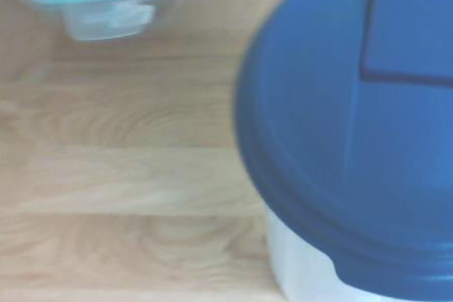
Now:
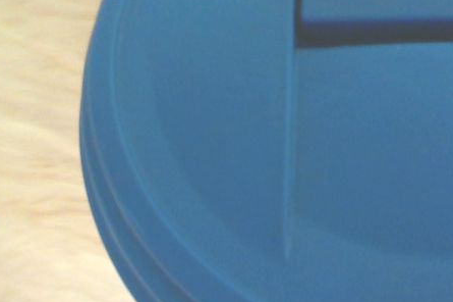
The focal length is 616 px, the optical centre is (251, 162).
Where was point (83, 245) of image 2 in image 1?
out of view
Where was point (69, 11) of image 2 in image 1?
out of view
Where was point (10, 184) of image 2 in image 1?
out of view
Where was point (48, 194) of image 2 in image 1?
out of view
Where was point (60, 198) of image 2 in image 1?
out of view
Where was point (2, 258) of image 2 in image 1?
out of view
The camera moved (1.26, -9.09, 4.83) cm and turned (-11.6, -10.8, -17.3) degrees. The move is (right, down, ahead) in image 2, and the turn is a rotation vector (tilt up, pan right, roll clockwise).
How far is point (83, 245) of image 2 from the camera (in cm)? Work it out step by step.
Match in image 1: out of view, so can't triangulate
Depth by eye ≈ 38.3 cm
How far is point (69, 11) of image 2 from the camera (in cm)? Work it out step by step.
Match in image 1: out of view, so can't triangulate
Depth by eye ≈ 41.7 cm
